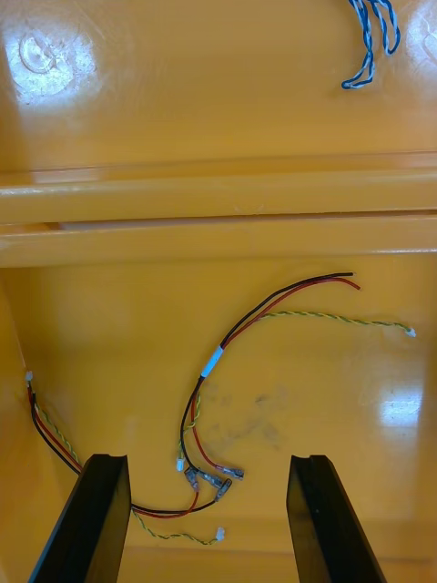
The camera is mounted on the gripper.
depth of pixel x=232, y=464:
10.3 inches
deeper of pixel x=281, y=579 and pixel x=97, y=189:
pixel x=281, y=579
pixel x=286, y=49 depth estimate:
6.7 inches
